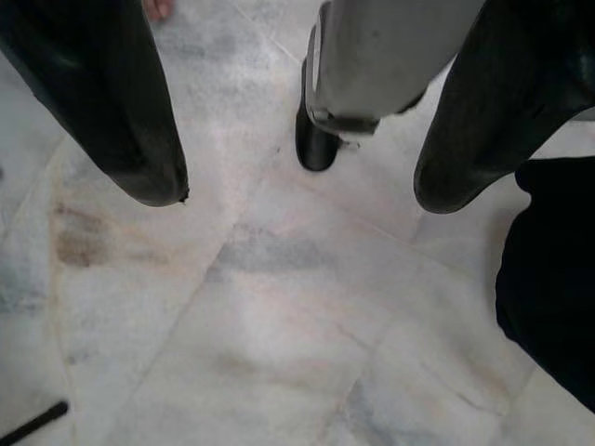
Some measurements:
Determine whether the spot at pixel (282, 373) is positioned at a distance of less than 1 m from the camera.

Yes.

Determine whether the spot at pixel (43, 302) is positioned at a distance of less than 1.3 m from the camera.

Yes.

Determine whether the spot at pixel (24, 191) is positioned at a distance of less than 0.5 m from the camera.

No.

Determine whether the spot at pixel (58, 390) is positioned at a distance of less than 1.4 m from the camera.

Yes.

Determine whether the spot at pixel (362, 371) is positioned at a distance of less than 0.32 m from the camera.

No.

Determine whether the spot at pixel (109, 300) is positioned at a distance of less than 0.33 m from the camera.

No.

